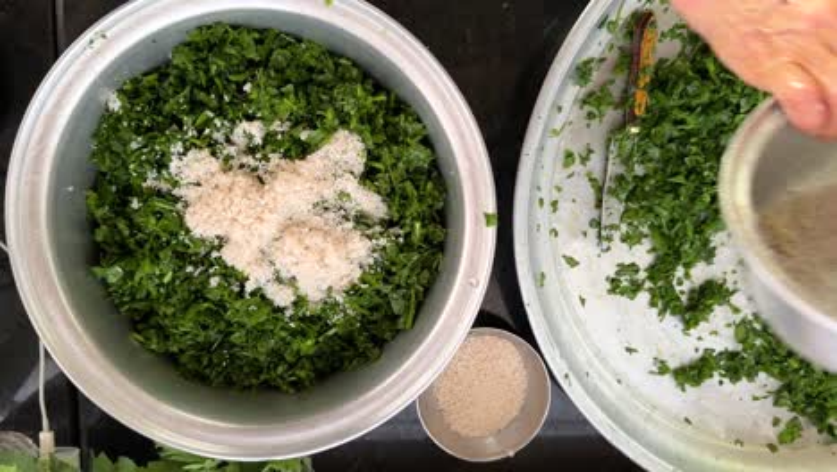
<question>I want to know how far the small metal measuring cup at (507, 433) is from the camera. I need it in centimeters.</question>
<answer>91.3 centimeters</answer>
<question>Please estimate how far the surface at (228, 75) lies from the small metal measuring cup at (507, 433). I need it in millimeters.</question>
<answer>319 millimeters</answer>
